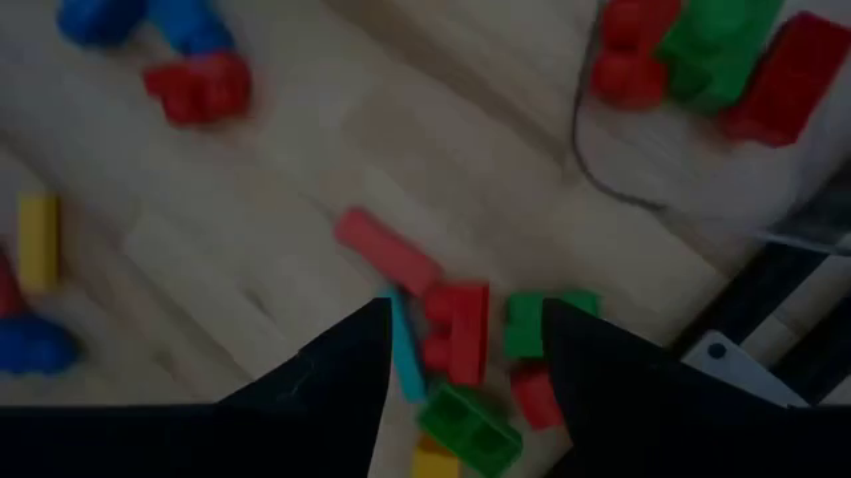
The alignment correction needed for the teal bar at pixel (403, 348) in the end effector's frame is 1 in left and 4 in down.
In this camera frame, the fingers aim at the red brick at pixel (458, 331) once they move down.
The forward offset of the teal bar at pixel (403, 348) from the gripper's fingertips along the gripper's axis is 6 in.
